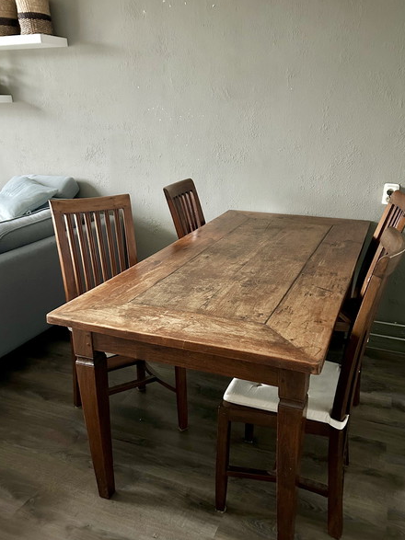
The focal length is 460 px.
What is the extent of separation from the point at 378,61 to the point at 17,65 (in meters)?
2.31

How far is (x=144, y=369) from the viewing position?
2121mm

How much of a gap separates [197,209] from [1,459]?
1.50m

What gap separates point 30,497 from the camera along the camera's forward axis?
5.48 ft

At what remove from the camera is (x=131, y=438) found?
1968 millimetres

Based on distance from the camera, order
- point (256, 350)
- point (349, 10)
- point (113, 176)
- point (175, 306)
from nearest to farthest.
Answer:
point (256, 350)
point (175, 306)
point (349, 10)
point (113, 176)

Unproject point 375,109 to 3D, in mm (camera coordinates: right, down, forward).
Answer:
(894, -829, 2379)

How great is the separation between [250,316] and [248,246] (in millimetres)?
738

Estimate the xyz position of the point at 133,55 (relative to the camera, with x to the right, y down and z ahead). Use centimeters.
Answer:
(-41, -129, 280)

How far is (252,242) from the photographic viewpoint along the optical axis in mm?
2102

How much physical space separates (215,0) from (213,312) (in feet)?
6.43

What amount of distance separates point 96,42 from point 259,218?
4.95ft

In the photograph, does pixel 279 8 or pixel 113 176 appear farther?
pixel 113 176

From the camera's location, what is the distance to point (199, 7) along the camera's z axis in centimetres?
257

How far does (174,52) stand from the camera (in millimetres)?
2699

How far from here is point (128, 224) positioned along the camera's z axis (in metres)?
2.05

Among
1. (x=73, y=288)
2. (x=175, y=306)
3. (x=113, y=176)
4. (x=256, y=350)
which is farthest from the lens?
(x=113, y=176)

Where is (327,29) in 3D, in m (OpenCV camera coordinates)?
(0.64, -1.23, 2.36)

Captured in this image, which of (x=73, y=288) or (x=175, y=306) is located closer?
(x=175, y=306)

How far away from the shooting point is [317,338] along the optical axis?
1.22 m

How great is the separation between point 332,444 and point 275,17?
6.99 ft

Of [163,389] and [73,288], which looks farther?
[163,389]

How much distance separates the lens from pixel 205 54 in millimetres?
2633
